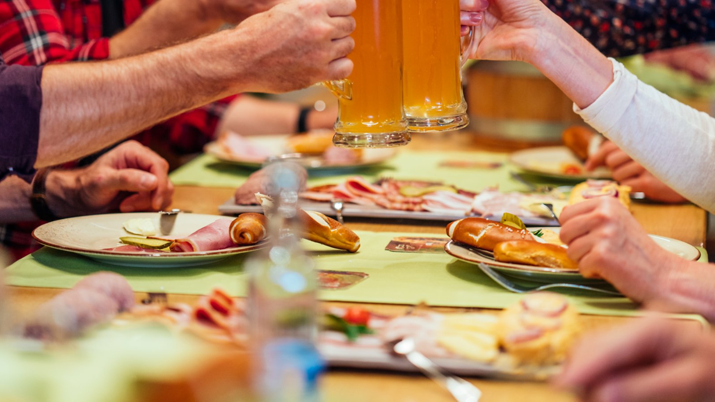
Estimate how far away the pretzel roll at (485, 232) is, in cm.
220.6
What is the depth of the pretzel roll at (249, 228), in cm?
221.0
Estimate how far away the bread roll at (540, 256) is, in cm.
214.5
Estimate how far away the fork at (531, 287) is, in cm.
213.7
